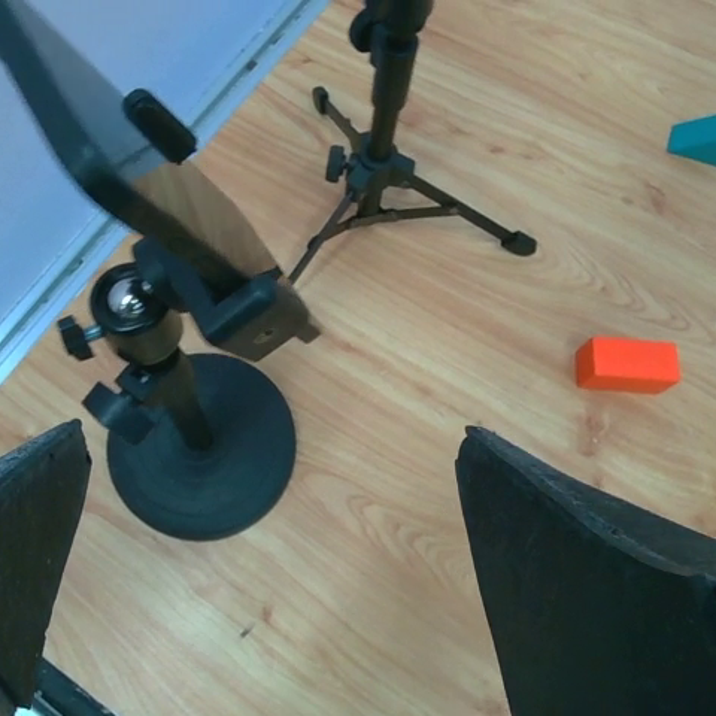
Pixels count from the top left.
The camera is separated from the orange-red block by 37.7 centimetres.
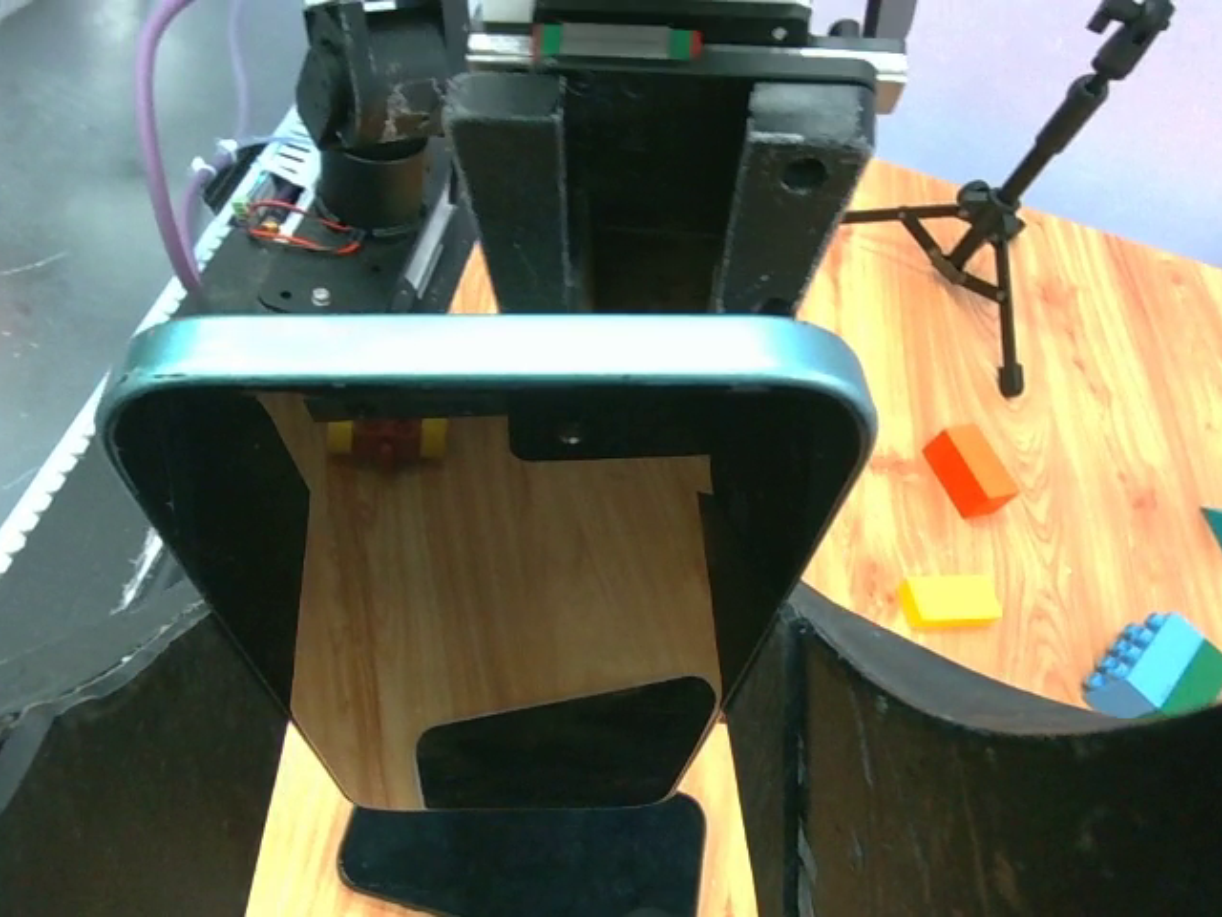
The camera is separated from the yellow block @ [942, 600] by 43.4 centimetres.
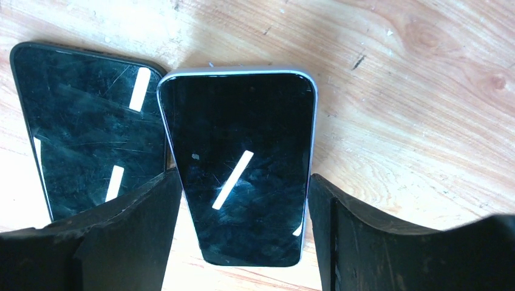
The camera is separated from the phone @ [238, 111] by 11.8 centimetres.
